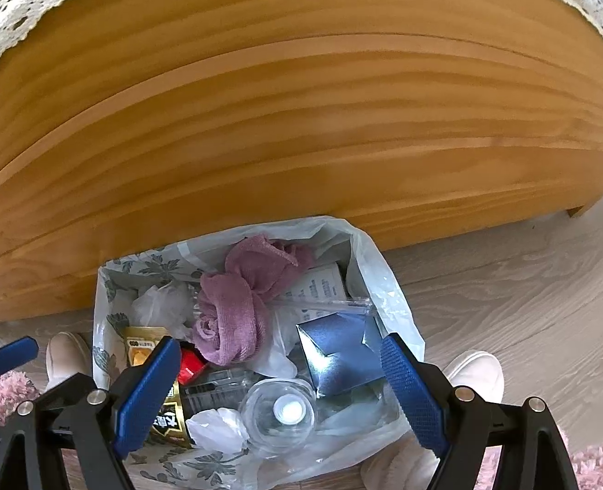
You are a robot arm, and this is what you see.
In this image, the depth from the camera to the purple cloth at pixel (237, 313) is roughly 0.218 m.
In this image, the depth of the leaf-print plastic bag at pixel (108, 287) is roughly 0.229 m.
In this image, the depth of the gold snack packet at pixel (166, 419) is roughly 0.216 m.
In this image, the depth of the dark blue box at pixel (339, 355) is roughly 0.202 m.
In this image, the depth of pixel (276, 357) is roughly 0.244 m.
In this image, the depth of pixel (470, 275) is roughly 0.396 m.
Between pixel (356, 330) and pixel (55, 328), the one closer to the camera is pixel (356, 330).
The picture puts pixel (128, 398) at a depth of 0.063 m.
